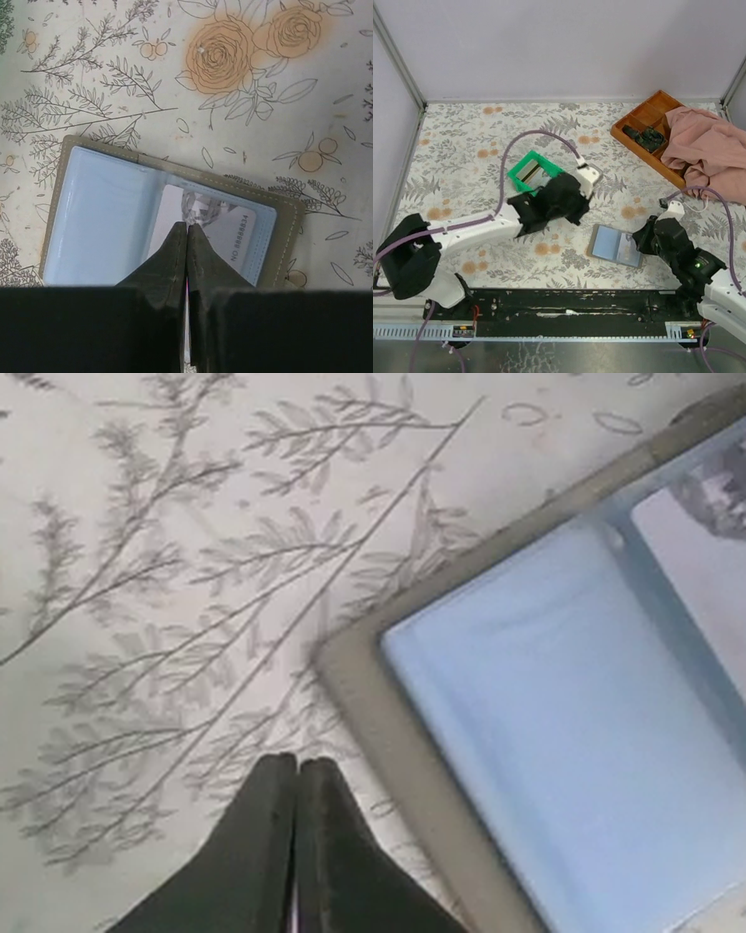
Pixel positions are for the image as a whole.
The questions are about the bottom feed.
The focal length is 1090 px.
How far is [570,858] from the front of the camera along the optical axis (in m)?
0.255

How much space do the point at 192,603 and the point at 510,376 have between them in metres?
0.099

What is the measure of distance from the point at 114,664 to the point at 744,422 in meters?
0.168

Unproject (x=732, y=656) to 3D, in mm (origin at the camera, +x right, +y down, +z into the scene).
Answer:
(87, 1, 268)

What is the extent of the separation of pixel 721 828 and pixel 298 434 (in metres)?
0.140

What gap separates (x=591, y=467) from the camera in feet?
0.917

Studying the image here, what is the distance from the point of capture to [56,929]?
25.2cm

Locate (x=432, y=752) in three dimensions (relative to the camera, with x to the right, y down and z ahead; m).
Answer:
(0.014, 0.024, 0.265)

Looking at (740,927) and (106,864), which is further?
(740,927)

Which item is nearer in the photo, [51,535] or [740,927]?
[51,535]

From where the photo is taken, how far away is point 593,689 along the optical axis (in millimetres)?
260

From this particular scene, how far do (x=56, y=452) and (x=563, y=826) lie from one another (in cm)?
15.0

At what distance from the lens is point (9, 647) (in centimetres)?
25.3

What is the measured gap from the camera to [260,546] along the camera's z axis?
0.868ft

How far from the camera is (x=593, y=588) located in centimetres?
26.2

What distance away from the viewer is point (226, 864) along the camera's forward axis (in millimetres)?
102
